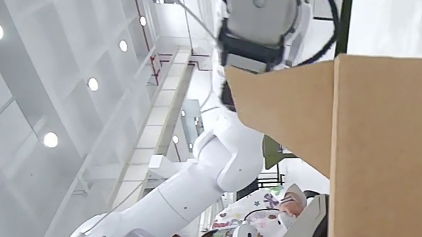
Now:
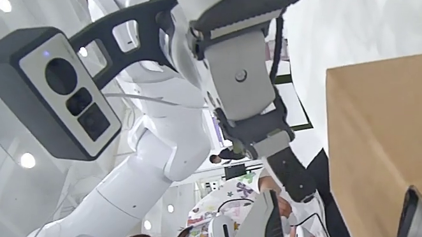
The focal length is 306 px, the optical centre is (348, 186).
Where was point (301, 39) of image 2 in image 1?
hidden
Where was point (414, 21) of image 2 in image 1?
out of view
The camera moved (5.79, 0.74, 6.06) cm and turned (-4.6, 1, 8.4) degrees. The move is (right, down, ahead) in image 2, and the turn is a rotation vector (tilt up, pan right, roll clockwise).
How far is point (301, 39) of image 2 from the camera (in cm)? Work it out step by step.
In image 1: hidden, so can't triangulate
Depth ~ 48.9 cm
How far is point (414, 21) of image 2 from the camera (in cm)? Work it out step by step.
In image 1: out of view, so can't triangulate
Depth ~ 19.7 cm
